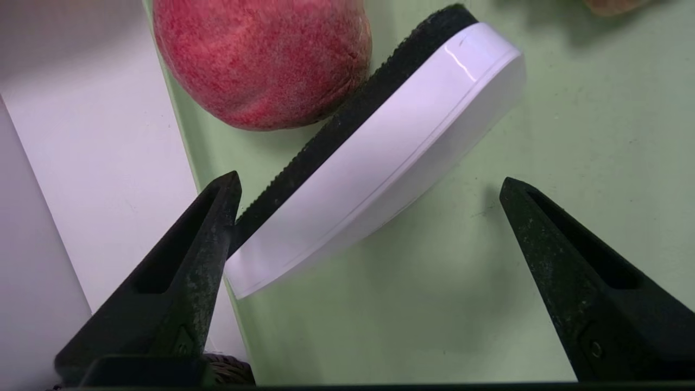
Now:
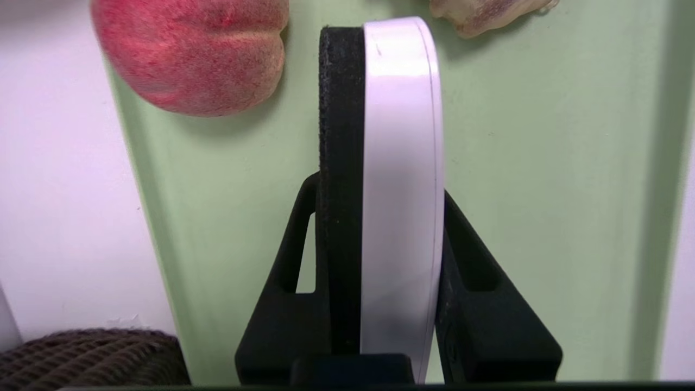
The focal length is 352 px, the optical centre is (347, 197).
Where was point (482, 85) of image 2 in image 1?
[620, 76]
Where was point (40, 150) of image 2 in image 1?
[114, 174]
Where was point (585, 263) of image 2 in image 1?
out of view
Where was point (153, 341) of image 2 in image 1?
[226, 370]
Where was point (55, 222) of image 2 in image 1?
[129, 245]
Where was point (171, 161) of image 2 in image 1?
hidden
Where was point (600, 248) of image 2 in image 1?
out of view
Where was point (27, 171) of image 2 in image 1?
[103, 196]
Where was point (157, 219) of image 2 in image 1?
hidden
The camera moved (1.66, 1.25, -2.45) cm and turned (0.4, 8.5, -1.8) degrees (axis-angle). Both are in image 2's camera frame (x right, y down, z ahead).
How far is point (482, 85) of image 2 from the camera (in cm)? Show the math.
In image 1: (620, 76)
Lens distortion: small
With the camera's turn undone = (620, 76) rotated by (-0.4, -8.5, 1.8) degrees = (547, 97)
Parallax in x = 547 - 482 = 65 px
Pixels from centre = 547 - 347 = 200 px
Depth = (focal length · move right - pixels from centre · move ahead) / parallax = (352 · 1.66 - 200 · (-2.45)) / 65 = (584.32 - (-490)) / 65 = 1074.32 / 65 = 16.5 cm
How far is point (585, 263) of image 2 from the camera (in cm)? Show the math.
In image 1: out of view, so can't triangulate
Depth by eye ≈ 17.1 cm
